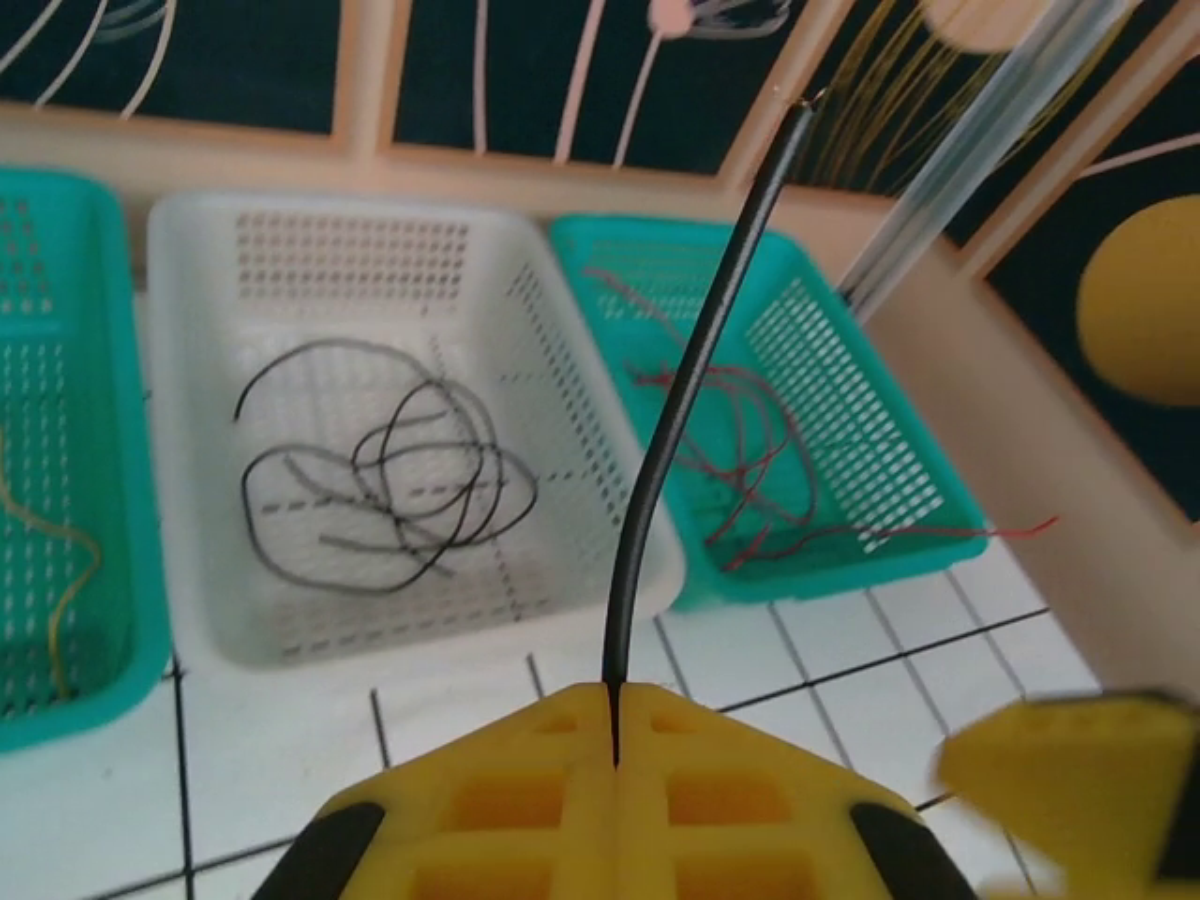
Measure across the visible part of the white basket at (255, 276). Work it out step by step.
Actual size ≈ 26.7 cm
Edges: (154, 434), (626, 421)
Size in the image = √((626 − 154)² + (434 − 421)²) = 472 px
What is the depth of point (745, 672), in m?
0.527
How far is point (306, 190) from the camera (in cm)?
56.9
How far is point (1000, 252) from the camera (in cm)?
76.5
